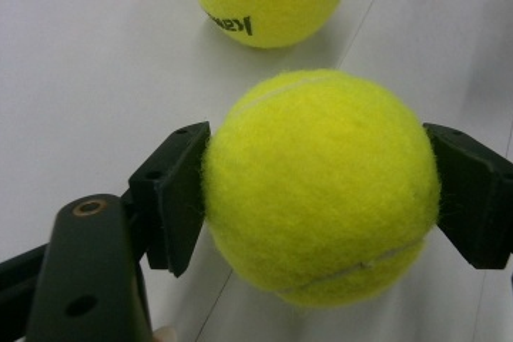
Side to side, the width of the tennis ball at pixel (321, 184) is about 5.1 cm.
